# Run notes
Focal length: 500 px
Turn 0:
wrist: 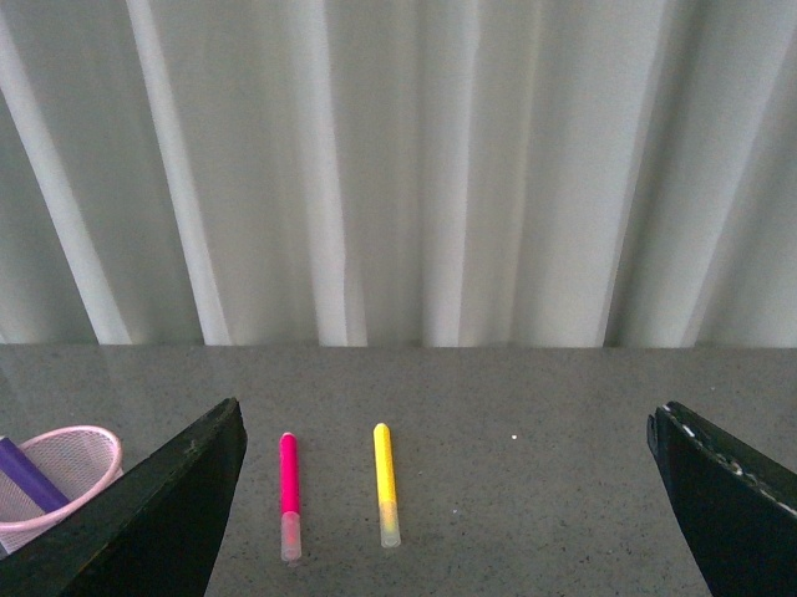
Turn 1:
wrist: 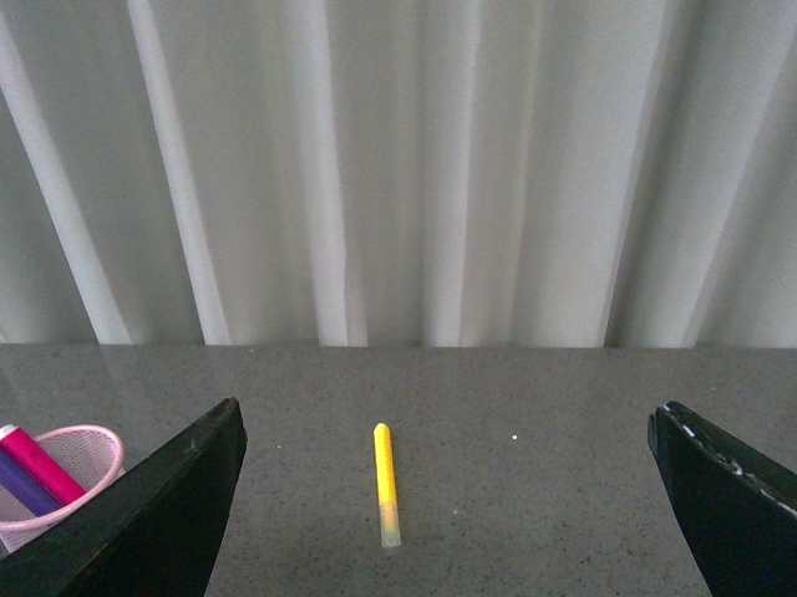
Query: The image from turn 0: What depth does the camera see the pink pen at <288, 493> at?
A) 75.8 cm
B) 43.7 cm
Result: B
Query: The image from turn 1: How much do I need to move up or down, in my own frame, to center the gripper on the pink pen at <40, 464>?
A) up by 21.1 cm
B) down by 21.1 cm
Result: B
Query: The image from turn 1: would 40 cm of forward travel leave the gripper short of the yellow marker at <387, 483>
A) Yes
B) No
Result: B
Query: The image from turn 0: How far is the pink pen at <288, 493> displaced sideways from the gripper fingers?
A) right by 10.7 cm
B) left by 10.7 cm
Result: B
